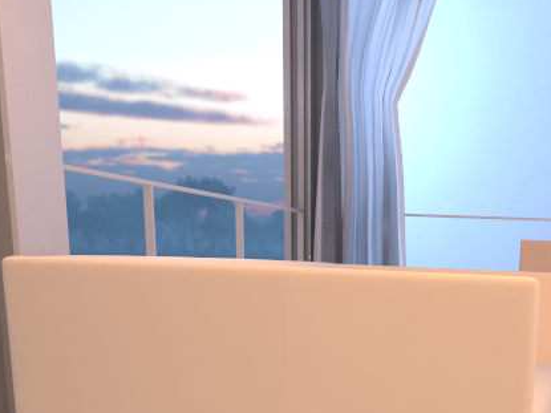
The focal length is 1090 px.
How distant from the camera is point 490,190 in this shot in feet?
31.2

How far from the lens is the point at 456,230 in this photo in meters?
9.58

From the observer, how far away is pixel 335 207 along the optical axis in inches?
134

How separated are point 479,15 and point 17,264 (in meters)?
8.81

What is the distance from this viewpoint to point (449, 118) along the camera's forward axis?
9.64 metres

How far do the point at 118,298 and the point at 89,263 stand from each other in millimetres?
39

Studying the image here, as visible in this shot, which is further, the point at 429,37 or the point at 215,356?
the point at 429,37

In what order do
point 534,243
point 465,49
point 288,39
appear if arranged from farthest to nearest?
point 465,49 → point 288,39 → point 534,243

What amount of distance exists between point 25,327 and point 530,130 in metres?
8.67

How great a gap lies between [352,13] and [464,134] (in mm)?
6237

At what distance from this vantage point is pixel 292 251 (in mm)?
3505

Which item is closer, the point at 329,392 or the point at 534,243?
the point at 329,392

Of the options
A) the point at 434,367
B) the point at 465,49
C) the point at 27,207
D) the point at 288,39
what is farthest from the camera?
the point at 465,49

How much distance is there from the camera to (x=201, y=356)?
41.6 inches

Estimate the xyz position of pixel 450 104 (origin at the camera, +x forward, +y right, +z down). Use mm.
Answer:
(9642, 1396, -768)

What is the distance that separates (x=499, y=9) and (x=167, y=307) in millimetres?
8829

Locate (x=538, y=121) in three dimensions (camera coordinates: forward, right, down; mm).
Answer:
(9442, 2068, -657)

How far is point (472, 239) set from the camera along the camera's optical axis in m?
9.54

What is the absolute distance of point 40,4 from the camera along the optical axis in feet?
5.88

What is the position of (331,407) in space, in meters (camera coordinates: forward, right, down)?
(1.02, 0.05, 0.17)

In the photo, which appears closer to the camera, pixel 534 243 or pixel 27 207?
pixel 27 207

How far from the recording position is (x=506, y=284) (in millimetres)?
982

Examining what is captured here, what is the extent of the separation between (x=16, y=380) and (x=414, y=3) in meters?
2.53
